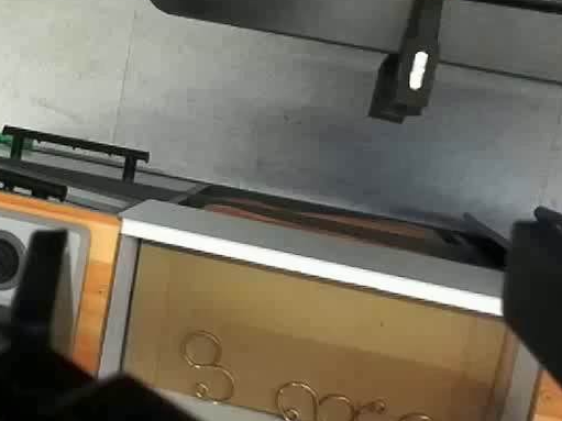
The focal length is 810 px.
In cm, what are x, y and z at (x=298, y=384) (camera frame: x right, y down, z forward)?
(1.4, 15.6, 74.7)

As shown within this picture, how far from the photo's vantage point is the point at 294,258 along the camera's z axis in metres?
0.692

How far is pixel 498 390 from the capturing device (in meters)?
0.722

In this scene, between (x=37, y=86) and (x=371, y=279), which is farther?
(x=37, y=86)

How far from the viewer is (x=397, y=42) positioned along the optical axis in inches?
18.89

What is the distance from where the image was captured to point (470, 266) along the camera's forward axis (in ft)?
2.649

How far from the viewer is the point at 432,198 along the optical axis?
125.8cm

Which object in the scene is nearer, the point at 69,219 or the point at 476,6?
the point at 476,6

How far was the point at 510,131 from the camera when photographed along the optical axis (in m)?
1.245

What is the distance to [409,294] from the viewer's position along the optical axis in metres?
0.688

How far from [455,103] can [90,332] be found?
2.498ft

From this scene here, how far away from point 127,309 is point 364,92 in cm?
65.0

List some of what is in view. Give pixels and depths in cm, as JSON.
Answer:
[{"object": "open drawer", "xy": [316, 301], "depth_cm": 73.5}]

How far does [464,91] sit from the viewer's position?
1.243m

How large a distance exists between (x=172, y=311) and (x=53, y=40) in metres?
0.696

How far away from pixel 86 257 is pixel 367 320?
25.4 centimetres

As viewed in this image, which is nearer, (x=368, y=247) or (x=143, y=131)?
(x=368, y=247)

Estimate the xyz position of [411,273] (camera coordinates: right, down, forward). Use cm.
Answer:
(11.0, 5.3, 71.9)
